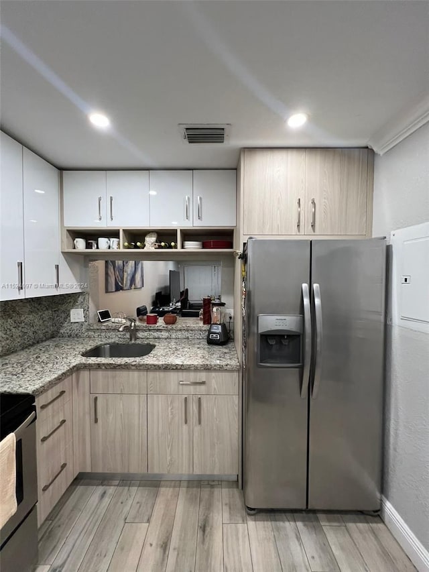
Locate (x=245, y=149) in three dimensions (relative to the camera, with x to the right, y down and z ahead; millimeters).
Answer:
(222, -970, 2070)

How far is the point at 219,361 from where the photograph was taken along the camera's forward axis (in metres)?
2.12

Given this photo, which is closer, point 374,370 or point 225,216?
point 374,370

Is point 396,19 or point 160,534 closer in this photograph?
point 396,19

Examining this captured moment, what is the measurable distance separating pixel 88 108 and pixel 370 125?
1.64 metres

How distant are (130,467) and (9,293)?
1.47 meters

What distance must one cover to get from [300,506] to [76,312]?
2.40 m

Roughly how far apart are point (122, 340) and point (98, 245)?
915 mm

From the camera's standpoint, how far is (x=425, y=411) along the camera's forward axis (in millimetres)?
1544

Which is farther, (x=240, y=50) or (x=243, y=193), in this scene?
(x=243, y=193)

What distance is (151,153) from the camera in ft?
7.12

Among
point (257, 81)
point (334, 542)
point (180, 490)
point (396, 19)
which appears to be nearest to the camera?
point (396, 19)

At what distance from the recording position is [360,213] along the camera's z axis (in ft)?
6.75

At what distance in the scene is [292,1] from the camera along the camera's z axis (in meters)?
0.96

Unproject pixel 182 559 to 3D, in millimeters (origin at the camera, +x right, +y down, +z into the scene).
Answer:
(-174, 1490, 1583)

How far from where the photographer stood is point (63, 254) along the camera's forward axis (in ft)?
8.24

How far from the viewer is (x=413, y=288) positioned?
1.66m

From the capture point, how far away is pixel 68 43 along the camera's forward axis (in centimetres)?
114

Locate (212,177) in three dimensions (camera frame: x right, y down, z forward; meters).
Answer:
(-0.02, -0.91, 2.44)

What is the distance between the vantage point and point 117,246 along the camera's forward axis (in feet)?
8.46

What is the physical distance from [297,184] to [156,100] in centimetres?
107

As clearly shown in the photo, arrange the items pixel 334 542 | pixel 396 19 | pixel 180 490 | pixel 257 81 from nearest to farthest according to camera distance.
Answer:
pixel 396 19, pixel 257 81, pixel 334 542, pixel 180 490

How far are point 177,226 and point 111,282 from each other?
104 centimetres
